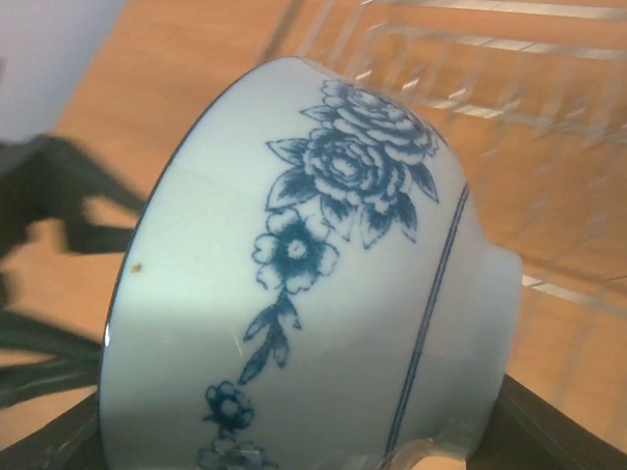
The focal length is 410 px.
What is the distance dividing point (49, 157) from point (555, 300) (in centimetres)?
31.0

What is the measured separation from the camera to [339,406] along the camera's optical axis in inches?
2.62

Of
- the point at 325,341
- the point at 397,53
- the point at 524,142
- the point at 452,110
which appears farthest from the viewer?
the point at 397,53

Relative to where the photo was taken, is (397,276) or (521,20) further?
(521,20)

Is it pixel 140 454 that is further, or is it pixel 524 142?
pixel 524 142

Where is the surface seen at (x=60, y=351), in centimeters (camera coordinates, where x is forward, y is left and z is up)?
(14.3, 9.0, -4.1)

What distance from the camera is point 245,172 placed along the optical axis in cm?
6.7

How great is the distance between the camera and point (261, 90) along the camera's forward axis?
0.076 m

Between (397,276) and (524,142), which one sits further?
(524,142)

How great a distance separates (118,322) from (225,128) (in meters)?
0.036

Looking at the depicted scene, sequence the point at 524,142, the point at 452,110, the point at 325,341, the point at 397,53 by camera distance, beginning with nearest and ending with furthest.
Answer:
the point at 325,341, the point at 524,142, the point at 452,110, the point at 397,53

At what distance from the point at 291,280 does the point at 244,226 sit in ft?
0.037

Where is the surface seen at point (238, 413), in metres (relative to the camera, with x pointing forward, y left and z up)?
(0.062, 0.012, -0.027)

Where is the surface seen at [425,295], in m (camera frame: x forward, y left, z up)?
(0.069, -0.019, -0.010)

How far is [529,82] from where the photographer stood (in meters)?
0.319

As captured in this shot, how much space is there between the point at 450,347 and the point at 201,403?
0.043m

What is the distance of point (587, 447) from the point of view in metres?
0.062

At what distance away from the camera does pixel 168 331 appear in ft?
0.203

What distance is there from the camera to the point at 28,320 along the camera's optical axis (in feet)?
0.462

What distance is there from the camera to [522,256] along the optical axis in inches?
11.16

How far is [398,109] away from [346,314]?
0.150 ft

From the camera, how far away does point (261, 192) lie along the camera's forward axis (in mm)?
65

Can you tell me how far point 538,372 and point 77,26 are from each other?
2.229 feet
